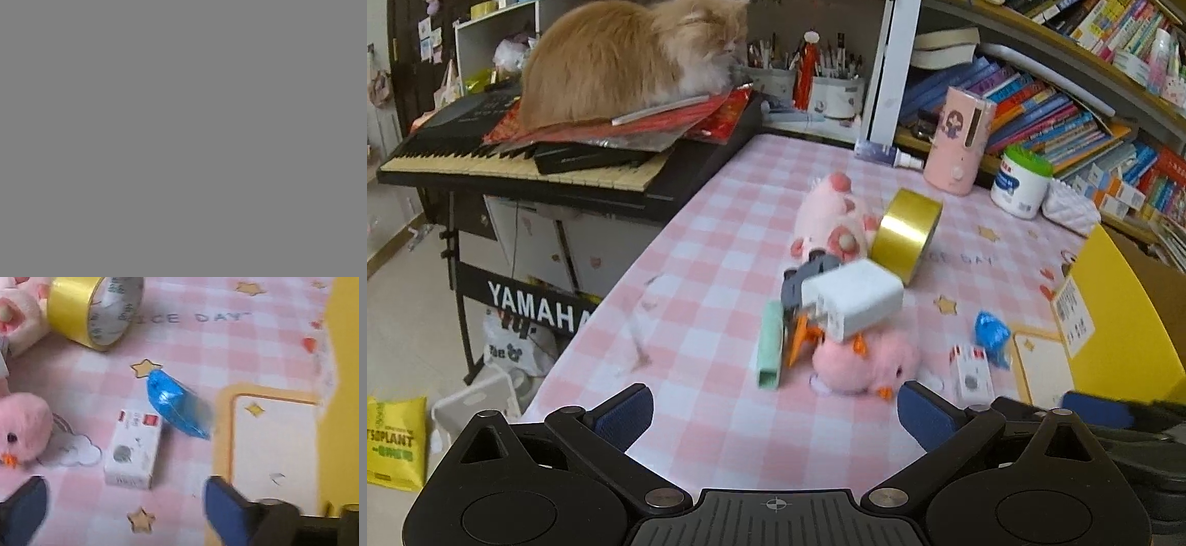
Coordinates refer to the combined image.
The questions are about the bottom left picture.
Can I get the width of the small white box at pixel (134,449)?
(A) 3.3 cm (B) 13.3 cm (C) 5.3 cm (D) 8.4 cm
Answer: (A)
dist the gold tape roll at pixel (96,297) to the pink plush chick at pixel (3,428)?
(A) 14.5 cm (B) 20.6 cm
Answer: (A)
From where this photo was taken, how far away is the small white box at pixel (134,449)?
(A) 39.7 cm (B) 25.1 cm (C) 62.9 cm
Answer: (B)
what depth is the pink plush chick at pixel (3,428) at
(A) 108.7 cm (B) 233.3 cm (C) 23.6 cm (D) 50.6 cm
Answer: (C)
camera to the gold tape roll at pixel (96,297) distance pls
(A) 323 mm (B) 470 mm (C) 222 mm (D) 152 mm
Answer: (A)
